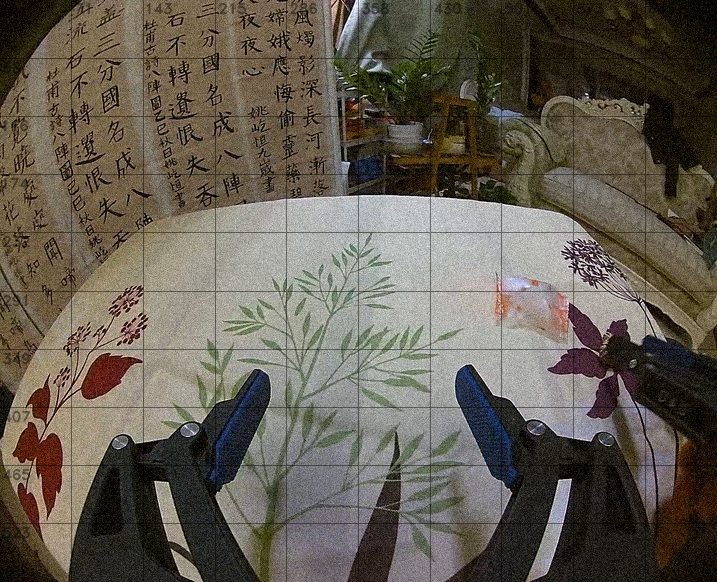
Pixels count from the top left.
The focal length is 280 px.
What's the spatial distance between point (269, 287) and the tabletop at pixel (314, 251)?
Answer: Approximately 6.4 cm.
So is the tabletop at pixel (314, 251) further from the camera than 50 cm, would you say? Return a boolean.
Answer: False
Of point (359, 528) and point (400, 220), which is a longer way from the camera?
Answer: Point (400, 220).
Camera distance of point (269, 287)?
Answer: Approximately 23.2 cm.
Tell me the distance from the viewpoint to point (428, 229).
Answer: Approximately 29.4 cm.
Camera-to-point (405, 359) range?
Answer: Approximately 17.4 cm.
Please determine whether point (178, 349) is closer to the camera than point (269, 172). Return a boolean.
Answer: True
